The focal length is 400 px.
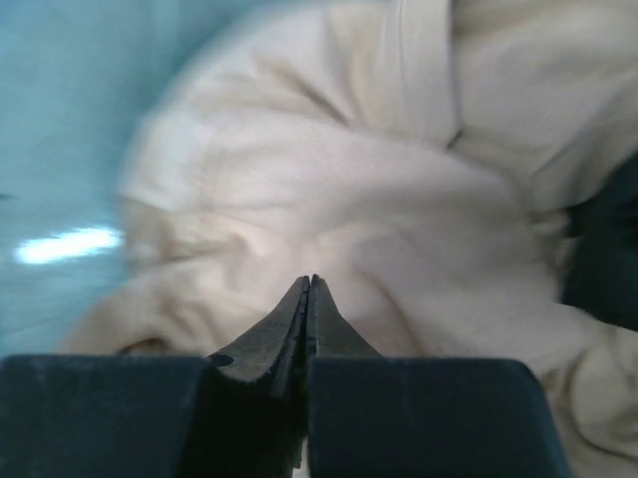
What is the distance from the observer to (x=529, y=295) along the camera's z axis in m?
0.173

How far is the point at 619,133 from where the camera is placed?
0.143 metres

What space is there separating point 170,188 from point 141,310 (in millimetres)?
59

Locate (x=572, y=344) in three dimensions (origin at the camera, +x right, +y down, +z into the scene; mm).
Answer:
(115, 48, 179)

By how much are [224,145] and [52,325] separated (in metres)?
0.154

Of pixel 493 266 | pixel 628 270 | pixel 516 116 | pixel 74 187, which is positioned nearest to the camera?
pixel 628 270

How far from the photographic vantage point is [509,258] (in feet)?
0.558

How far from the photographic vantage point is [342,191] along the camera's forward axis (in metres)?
0.163

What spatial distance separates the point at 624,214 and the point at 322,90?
108mm

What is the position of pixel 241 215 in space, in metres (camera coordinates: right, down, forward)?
(-0.036, -0.011, 0.187)

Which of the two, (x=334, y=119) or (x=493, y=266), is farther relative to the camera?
(x=493, y=266)

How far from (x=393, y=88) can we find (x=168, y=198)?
10.9 cm

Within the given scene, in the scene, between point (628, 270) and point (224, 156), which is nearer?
point (628, 270)

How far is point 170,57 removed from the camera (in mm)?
202

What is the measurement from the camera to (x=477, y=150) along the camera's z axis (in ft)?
0.511

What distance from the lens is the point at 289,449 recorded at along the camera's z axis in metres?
0.068

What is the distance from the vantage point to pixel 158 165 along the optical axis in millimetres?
178

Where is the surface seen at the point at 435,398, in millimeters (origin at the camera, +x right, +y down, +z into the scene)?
(9, 13, 32)

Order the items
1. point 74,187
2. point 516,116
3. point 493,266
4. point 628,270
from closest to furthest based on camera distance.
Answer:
point 628,270 < point 516,116 < point 493,266 < point 74,187

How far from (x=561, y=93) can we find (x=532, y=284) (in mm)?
79

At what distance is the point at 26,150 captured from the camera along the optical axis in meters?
0.207

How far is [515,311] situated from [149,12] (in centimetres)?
22.7

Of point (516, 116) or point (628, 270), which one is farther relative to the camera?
point (516, 116)
